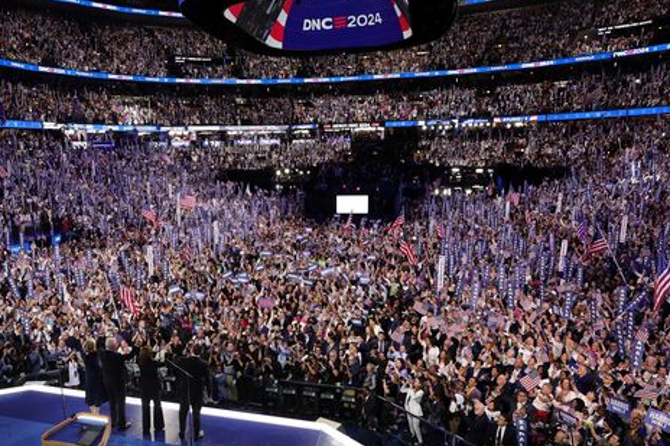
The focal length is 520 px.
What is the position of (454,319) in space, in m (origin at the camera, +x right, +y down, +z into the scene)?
(2.65, 2.27, 12.55)

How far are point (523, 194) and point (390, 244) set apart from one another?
13.7 m

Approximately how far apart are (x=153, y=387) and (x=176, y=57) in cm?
3829

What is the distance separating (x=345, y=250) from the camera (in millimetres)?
21377

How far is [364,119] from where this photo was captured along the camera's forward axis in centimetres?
4229

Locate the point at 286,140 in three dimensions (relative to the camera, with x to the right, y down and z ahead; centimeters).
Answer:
(-425, -673, 4362)

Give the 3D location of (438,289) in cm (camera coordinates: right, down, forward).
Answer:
(265, 182, 1456)

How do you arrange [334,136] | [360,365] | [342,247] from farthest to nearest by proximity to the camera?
[334,136] > [342,247] > [360,365]

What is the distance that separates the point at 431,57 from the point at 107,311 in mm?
35185

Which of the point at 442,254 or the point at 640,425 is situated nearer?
the point at 640,425

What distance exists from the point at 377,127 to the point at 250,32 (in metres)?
34.8

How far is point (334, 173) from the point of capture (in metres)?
36.9

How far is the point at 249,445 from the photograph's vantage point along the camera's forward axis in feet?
25.4

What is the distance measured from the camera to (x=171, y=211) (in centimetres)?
2603

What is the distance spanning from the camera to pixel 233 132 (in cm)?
4300

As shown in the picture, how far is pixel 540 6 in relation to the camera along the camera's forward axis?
43.7 m

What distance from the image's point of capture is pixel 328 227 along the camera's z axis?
29.8 m

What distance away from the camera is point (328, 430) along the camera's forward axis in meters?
8.26

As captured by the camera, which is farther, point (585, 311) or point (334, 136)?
point (334, 136)

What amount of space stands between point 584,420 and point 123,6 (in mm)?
40836

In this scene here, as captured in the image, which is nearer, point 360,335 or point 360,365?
point 360,365

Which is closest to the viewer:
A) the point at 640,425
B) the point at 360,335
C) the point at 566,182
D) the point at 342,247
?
the point at 640,425

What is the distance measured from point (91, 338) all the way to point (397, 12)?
9060mm
